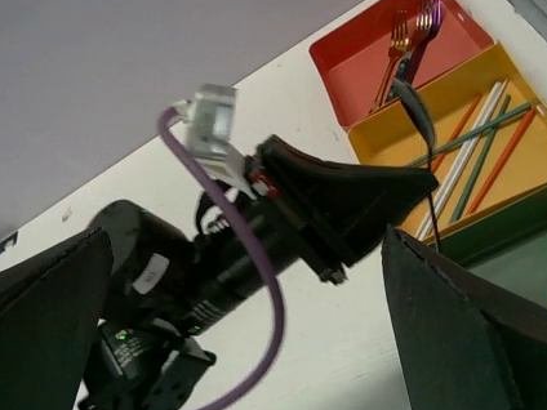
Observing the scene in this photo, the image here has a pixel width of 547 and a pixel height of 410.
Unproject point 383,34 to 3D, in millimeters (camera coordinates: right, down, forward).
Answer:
(162, -251, 731)

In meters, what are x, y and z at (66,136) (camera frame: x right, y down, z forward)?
(-0.375, -0.125, 0.903)

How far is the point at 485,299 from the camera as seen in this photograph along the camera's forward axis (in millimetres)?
94

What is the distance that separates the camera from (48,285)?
0.350 ft

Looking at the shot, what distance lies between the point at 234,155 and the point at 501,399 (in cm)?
25.8

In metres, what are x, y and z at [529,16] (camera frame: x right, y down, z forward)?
(0.333, -0.246, 0.646)

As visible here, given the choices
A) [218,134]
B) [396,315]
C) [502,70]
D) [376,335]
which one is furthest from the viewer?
[502,70]

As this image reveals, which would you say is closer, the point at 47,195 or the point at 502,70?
the point at 502,70

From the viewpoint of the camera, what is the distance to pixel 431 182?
0.352 metres

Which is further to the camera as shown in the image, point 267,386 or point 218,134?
point 267,386

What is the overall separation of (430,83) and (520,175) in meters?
0.145

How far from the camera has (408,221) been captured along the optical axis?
22.86 inches

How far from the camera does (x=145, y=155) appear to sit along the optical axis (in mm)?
932

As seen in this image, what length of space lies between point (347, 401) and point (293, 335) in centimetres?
10.0

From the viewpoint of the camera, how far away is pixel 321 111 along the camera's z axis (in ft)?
2.425

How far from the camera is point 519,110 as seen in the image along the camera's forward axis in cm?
55.6

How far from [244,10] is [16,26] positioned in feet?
1.125

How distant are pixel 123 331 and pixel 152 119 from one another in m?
0.636

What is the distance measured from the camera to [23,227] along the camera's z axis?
3.467ft

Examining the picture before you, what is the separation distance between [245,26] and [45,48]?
1.029ft

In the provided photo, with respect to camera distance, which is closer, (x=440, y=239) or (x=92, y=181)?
(x=440, y=239)

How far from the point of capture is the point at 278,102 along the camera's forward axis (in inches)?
31.48

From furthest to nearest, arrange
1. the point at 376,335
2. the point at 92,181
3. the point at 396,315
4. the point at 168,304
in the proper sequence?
1. the point at 92,181
2. the point at 376,335
3. the point at 168,304
4. the point at 396,315
